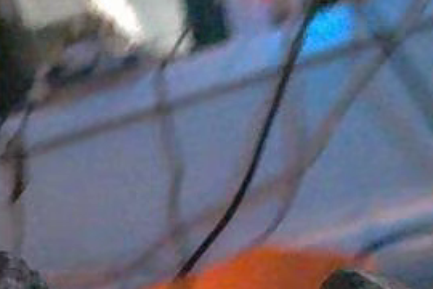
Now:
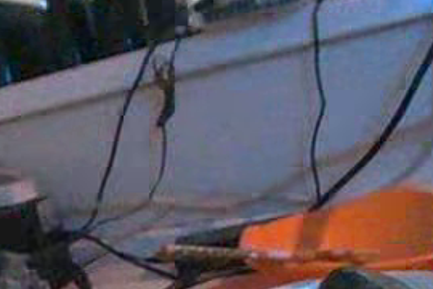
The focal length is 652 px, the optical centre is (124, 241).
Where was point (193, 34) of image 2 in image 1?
[41, 104]
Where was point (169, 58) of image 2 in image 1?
[18, 131]
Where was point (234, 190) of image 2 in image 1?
[101, 261]
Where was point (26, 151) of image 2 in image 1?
out of view
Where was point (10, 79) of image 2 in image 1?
out of view
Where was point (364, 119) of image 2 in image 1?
[221, 178]
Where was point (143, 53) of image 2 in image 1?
out of view
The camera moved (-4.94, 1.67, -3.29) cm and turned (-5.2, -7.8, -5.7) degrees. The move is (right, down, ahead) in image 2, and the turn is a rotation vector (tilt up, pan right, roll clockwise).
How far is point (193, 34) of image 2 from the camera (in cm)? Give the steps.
Match in image 1: (41, 104)
Lens distortion: small
With the camera's turn undone = (41, 104) rotated by (5.2, 7.8, 5.7) degrees = (146, 39)
Disparity in x = 146 - 193 = -47 px
Pixels from centre = 146 - 124 = 22 px
Depth = (focal length * move right - pixels from centre * move ahead) / disparity = (652 * (-4.94) - 22 * (-3.29)) / (-47) = (-3220.88 - (-72.38)) / (-47) = -3148.5 / (-47) = 67.0 cm
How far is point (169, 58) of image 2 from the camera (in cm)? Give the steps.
Match in image 1: (18, 131)
Lens distortion: small
With the camera's turn undone = (18, 131) rotated by (5.2, 7.8, 5.7) degrees = (121, 65)
Disparity in x = 121 - 169 = -48 px
Pixels from centre = 121 - 124 = -3 px
Depth = (focal length * move right - pixels from centre * move ahead) / disparity = (652 * (-4.94) - (-3) * (-3.29)) / (-48) = (-3220.88 - 9.87) / (-48) = -3230.75 / (-48) = 67.3 cm
